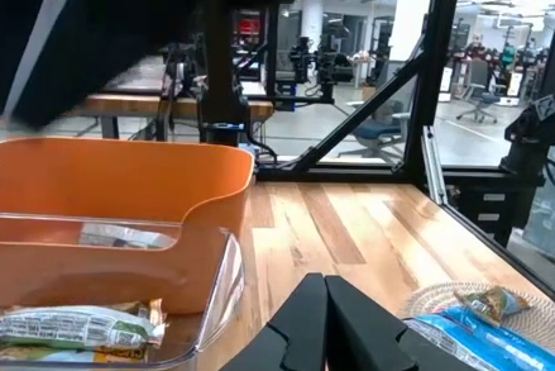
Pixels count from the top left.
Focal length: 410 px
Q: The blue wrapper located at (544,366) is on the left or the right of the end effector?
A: right
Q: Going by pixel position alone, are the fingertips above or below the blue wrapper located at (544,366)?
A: above
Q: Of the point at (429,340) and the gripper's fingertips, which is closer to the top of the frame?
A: the gripper's fingertips
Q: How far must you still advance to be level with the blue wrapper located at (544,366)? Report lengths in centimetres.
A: 14.8
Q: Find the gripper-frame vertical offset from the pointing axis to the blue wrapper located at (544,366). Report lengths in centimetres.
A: down by 14.3
